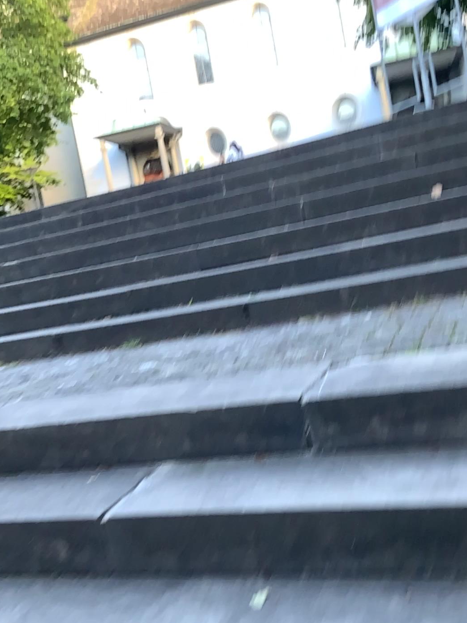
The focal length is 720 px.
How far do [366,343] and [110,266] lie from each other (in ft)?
7.88

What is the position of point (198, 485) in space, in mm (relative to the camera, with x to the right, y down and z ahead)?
(-88, 431, 1798)

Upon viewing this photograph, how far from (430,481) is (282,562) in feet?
1.17

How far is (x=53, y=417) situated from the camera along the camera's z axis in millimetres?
2220

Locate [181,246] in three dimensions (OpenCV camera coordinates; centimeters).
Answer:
(-33, -41, 452)

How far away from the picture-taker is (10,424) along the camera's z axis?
2.26 metres

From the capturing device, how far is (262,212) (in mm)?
4619

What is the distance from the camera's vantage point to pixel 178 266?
4.29 metres

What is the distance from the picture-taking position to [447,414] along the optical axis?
5.40 feet

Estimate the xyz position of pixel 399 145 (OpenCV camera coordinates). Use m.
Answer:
(1.11, -1.11, 4.78)

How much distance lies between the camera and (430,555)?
1.38m

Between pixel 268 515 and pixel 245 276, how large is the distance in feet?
7.72

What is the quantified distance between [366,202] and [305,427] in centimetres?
264

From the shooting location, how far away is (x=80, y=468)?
2055 mm

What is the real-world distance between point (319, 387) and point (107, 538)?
65 cm

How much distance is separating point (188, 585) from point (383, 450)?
54 centimetres

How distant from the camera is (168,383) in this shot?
247 centimetres

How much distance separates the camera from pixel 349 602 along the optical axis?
1.39 meters
